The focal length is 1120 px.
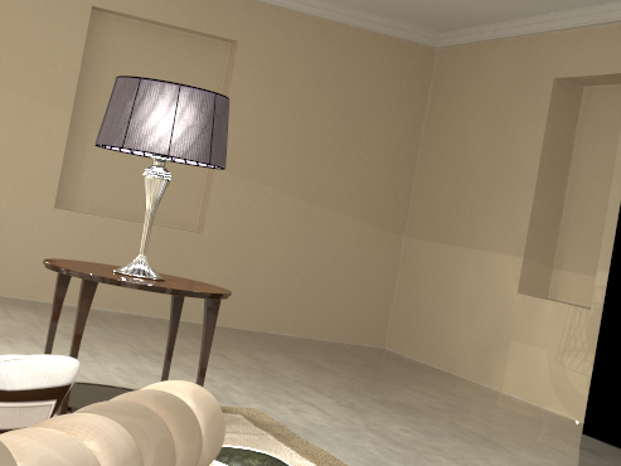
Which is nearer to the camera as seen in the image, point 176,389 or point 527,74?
point 176,389

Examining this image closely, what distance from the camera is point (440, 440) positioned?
4766 millimetres

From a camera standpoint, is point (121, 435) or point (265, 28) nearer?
point (121, 435)

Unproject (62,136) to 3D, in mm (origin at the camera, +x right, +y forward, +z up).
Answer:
(-1602, 7132, 622)

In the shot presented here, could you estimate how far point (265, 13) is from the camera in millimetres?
7629

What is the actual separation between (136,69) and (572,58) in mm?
2843

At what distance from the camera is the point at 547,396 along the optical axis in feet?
21.2

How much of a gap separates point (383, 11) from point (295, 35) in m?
0.65

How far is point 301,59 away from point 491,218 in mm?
1747

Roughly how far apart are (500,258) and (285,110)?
184 centimetres

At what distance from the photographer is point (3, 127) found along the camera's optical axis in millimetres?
6977

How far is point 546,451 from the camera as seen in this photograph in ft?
16.3

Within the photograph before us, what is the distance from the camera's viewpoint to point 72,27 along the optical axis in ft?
23.3

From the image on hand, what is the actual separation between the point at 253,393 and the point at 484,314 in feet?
8.15

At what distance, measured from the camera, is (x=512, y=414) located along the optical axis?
5.95m

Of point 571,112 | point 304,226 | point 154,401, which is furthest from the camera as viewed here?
point 304,226

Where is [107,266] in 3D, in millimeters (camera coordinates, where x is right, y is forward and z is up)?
(-758, 4160, -124)

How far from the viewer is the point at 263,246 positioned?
7.77m

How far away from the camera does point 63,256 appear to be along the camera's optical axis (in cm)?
720

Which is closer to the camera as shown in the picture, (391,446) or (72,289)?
(391,446)

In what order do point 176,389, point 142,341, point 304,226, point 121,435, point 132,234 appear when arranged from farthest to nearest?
1. point 304,226
2. point 132,234
3. point 142,341
4. point 176,389
5. point 121,435

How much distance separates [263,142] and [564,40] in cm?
215

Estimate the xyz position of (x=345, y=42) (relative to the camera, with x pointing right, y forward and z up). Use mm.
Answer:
(251, 7896, 1360)
